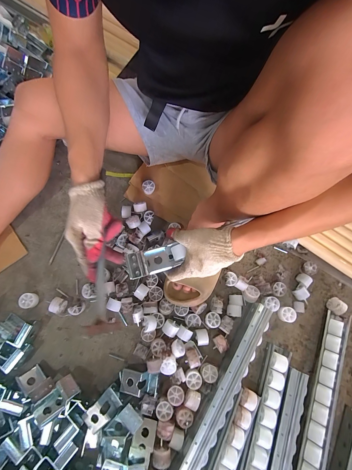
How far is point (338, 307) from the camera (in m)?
0.523
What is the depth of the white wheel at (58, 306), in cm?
51.7
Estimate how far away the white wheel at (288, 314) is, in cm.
53.0
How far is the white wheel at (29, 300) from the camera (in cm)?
52.1
